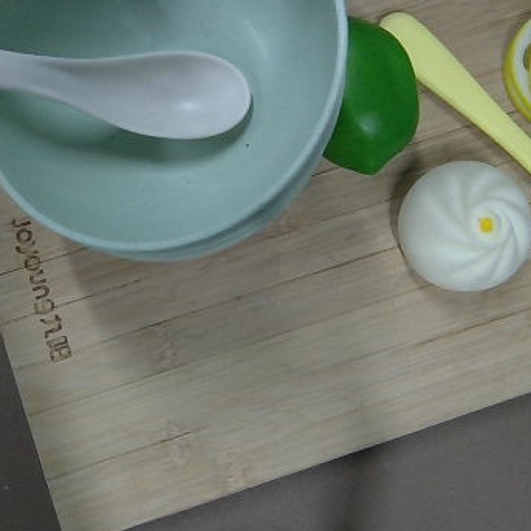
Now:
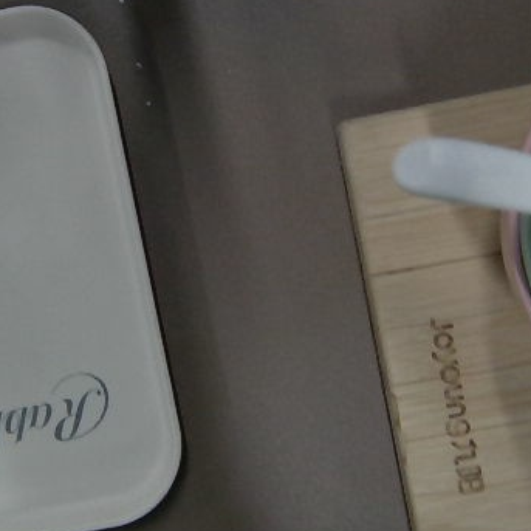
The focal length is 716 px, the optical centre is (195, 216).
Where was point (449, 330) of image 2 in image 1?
[28, 226]
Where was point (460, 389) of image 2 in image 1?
[42, 274]
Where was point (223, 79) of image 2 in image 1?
out of view
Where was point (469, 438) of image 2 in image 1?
[54, 314]
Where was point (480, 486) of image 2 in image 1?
[68, 353]
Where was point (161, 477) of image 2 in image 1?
out of view
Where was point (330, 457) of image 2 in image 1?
out of view
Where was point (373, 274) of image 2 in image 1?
out of view
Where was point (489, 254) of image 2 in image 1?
hidden
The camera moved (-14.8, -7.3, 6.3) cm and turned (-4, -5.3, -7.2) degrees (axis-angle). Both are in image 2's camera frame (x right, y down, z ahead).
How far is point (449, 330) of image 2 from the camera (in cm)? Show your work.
Match in image 1: (28, 226)
Lens distortion: small
Corrected for the turn = (28, 226) rotated by (4, 5.3, 7.2) degrees = (99, 160)
Parallax in x = 99 - 449 = -350 px
Pixels from centre = 99 - 195 = -96 px
Depth = (focal length * move right - pixels from centre * move ahead) / parallax = (716 * (-14.8) - (-96) * 6.3) / (-350) = (-10596.8 - (-604.8)) / (-350) = -9992 / (-350) = 28.5 cm
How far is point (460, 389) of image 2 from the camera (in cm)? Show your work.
Match in image 1: (42, 274)
Lens distortion: small
Corrected for the turn = (42, 274) rotated by (4, 5.3, 7.2) degrees = (107, 208)
Parallax in x = 107 - 460 = -353 px
Pixels from centre = 107 - 195 = -88 px
Depth = (focal length * move right - pixels from centre * move ahead) / parallax = (716 * (-14.8) - (-88) * 6.3) / (-353) = (-10596.8 - (-554.4)) / (-353) = -10042.4 / (-353) = 28.4 cm
